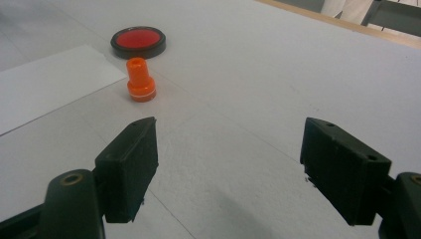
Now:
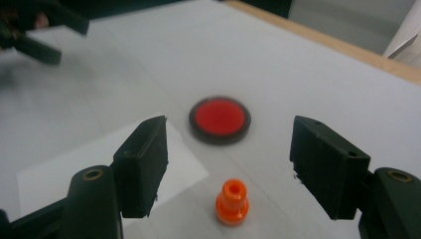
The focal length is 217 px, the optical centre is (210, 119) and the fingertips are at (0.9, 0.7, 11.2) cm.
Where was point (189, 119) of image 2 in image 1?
[110, 42]
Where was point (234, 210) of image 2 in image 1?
[141, 83]
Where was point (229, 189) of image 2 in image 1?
[131, 62]
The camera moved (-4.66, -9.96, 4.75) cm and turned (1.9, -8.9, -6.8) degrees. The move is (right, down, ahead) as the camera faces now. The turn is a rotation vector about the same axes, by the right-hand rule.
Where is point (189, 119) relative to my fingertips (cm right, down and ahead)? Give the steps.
In image 1: (110, 42)
Lens distortion: small
With the camera's turn undone = (110, 42) rotated by (-1.9, 8.9, 6.8) degrees = (158, 45)
Parallax in y = 45 - 119 = -74 px
Pixels from centre = 45 - 119 = -74 px
Depth = (focal length * move down - pixels from centre * move ahead) / parallax = (217 * (-9.96) - (-74) * 4.75) / (-74) = (-2161.32 - (-351.5)) / (-74) = -1809.82 / (-74) = 24.5 cm
Right of the camera = (x - centre x) * depth / focal length = (189 - 210) * 24.5 / 217 = -2.4 cm
Down from the camera = (y - centre y) * depth / focal length = (119 - 119) * 24.5 / 217 = 0.0 cm
Offset = (right, down, depth) - fingertips = (-2.4, 0.0, 24.5) - (0.9, 0.7, 11.2) = (-3.3, -0.7, 13.3) cm
Between the fingers? no
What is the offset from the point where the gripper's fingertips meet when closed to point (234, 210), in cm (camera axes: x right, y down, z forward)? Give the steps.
In image 1: (141, 83)
Lens distortion: small
With the camera's turn undone = (141, 83) rotated by (-1.9, 8.9, 6.8) degrees = (181, 86)
Parallax in y = 86 - 210 = -124 px
Pixels from centre = 86 - 119 = -33 px
Depth = (focal length * move down - pixels from centre * move ahead) / parallax = (217 * (-9.96) - (-33) * 4.75) / (-124) = (-2161.32 - (-156.75)) / (-124) = -2004.57 / (-124) = 16.2 cm
Right of the camera = (x - centre x) * depth / focal length = (234 - 210) * 16.2 / 217 = 1.8 cm
Down from the camera = (y - centre y) * depth / focal length = (210 - 119) * 16.2 / 217 = 6.8 cm
Offset = (right, down, depth) - fingertips = (1.8, 6.8, 16.2) - (0.9, 0.7, 11.2) = (0.9, 6.1, 5.0) cm
Between the fingers? no
